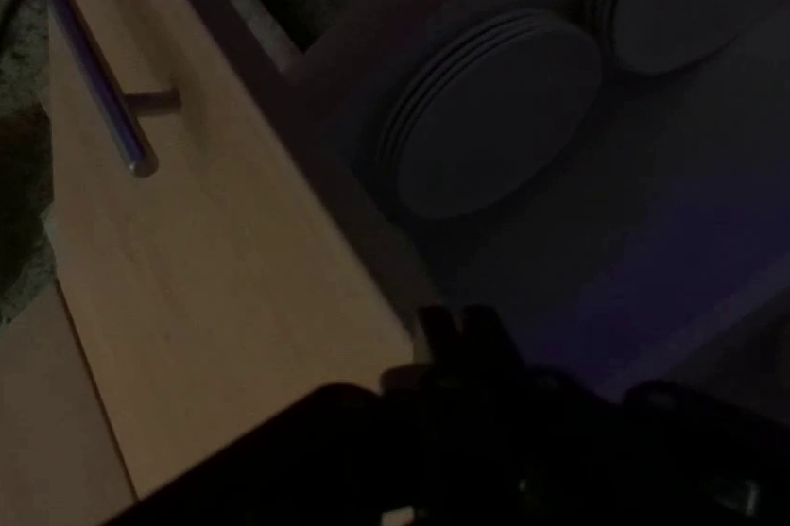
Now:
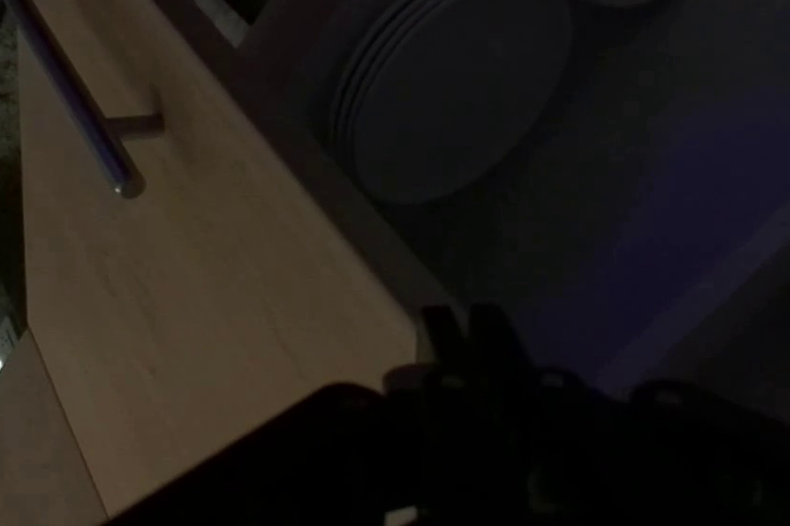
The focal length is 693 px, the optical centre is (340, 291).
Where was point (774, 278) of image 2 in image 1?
[763, 319]
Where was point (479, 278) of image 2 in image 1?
[480, 295]
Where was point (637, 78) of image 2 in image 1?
[643, 138]
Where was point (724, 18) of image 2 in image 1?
[724, 98]
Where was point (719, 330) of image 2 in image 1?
[711, 359]
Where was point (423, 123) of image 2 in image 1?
[462, 145]
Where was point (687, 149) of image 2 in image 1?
[680, 206]
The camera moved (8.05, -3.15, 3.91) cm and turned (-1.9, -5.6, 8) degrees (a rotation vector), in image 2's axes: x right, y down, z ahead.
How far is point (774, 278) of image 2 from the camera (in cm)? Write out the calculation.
In image 1: (763, 319)
Lens distortion: small
Without the rotation = (763, 319) rotated by (1.9, 5.6, -8) degrees = (860, 229)
Parallax in x = 860 − 774 = 86 px
Pixels from centre = 860 − 340 = 520 px
Depth = (focal length × move right − pixels from centre × move ahead) / parallax = (693 × 8.05 − 520 × 3.91) / 86 = (5578.65 − 2033.2) / 86 = 3545.45 / 86 = 41.2 cm
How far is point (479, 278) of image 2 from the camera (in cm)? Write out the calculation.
In image 1: (480, 295)
Lens distortion: small
Without the rotation = (480, 295) rotated by (1.9, 5.6, -8) degrees = (550, 247)
Parallax in x = 550 − 479 = 71 px
Pixels from centre = 550 − 340 = 210 px
Depth = (focal length × move right − pixels from centre × move ahead) / parallax = (693 × 8.05 − 210 × 3.91) / 71 = (5578.65 − 821.1) / 71 = 4757.55 / 71 = 67.0 cm
